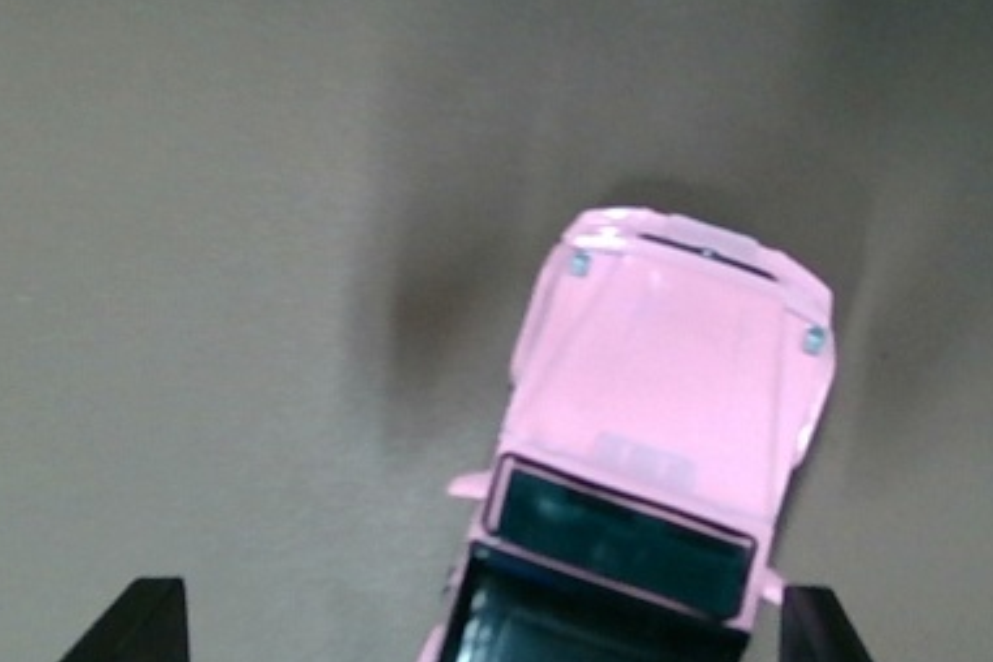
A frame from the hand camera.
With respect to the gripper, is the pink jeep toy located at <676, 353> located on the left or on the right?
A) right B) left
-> A)
